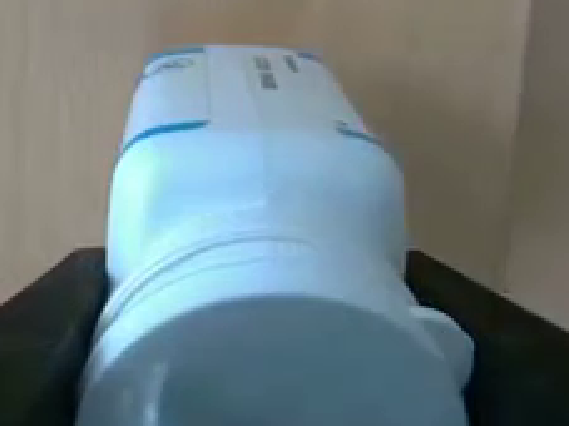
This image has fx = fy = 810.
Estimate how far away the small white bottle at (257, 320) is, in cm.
7.7
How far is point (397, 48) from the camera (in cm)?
14.5
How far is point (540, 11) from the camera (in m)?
0.18
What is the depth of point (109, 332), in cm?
7.8
